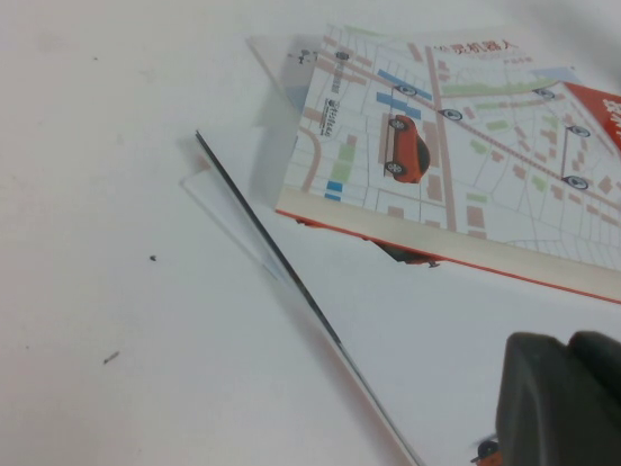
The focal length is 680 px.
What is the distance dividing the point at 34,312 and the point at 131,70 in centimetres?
17.8

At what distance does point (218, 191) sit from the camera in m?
0.342

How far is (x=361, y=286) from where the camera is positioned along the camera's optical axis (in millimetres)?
306

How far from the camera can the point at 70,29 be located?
42.3 cm

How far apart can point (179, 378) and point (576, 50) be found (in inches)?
15.35

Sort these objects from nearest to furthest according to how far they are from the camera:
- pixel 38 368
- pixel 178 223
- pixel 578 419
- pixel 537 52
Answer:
1. pixel 578 419
2. pixel 38 368
3. pixel 178 223
4. pixel 537 52

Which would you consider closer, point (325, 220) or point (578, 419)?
point (578, 419)

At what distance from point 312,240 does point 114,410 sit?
11.8cm

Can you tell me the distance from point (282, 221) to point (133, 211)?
0.235ft

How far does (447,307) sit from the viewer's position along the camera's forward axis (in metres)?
0.306

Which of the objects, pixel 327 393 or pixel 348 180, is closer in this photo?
pixel 327 393

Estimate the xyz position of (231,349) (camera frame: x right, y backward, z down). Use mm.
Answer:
(-32, -279, 48)

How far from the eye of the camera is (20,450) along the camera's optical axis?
0.242 meters

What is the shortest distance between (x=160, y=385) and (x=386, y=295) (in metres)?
0.105

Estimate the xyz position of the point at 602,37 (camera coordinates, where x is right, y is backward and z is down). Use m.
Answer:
(0.220, -0.523, -0.148)

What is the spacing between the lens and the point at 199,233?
32.2 centimetres

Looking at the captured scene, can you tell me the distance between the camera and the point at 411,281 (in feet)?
1.031

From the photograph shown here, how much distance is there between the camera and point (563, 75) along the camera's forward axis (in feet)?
1.551

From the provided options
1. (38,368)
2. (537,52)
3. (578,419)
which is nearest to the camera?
(578,419)

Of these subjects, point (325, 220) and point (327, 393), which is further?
point (325, 220)

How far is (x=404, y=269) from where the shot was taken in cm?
31.9

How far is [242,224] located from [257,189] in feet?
0.081

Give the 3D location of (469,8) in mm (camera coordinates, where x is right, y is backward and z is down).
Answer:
(120, -520, -169)
